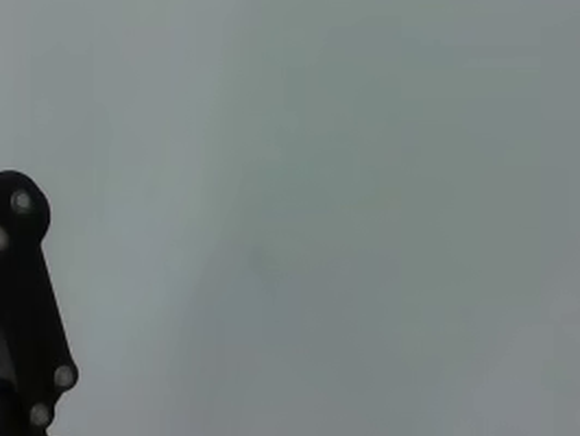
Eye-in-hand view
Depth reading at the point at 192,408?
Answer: 55.8 cm
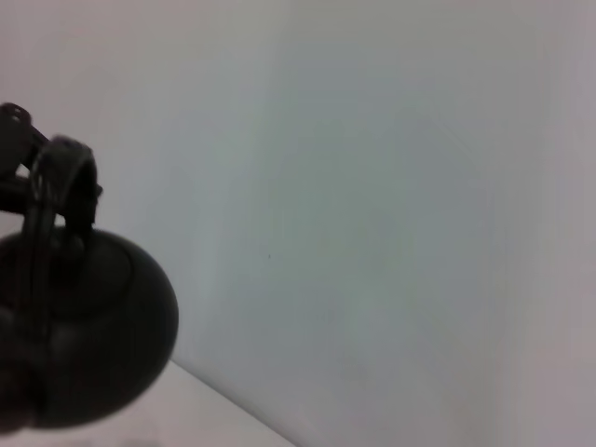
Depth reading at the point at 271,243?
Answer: 51.9 cm
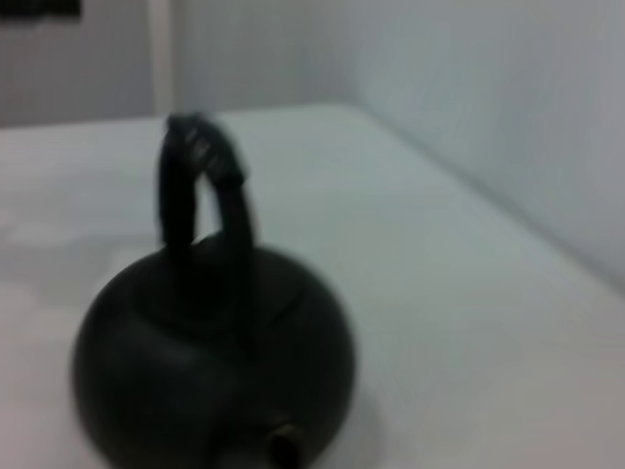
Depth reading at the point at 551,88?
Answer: 51.4 cm
